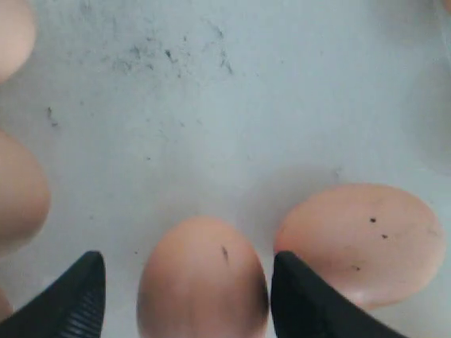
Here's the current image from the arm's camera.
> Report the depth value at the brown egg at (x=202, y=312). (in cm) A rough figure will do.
10
